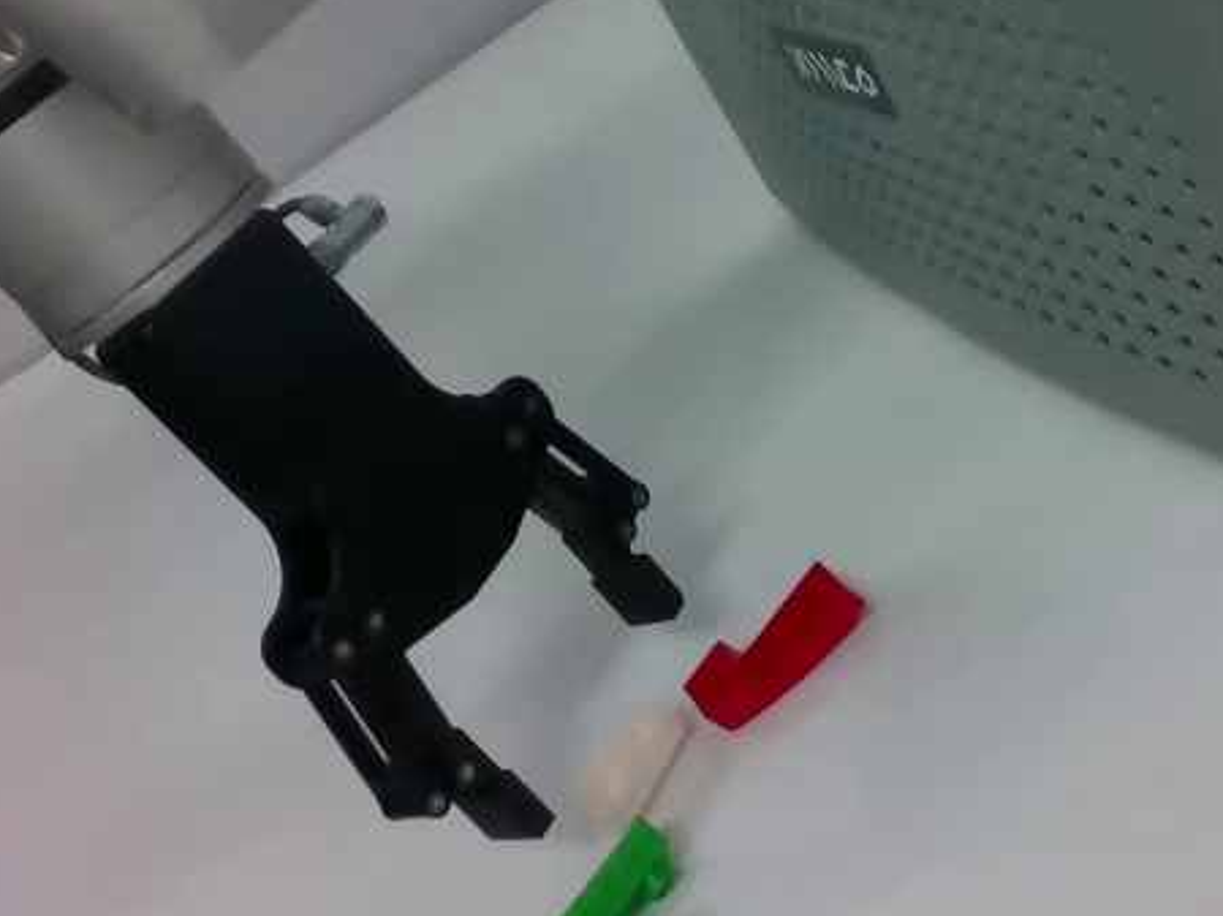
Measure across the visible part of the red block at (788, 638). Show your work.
Real span ≈ 4.9 cm
Endpoints: (702, 711), (850, 587)
Span in the image = √((850 - 702)² + (711 - 587)²) = 193 px
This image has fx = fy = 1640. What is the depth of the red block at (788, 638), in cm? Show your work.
Depth = focal length · real span / span in the image = 1640 · 4.9 / 193 = 41.6 cm
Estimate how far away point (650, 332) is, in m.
0.582
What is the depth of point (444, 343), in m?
0.647
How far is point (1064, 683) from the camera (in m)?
0.384
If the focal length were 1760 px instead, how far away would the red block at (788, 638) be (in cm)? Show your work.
Depth = focal length · real span / span in the image = 1760 · 4.9 / 193 = 44.7 cm
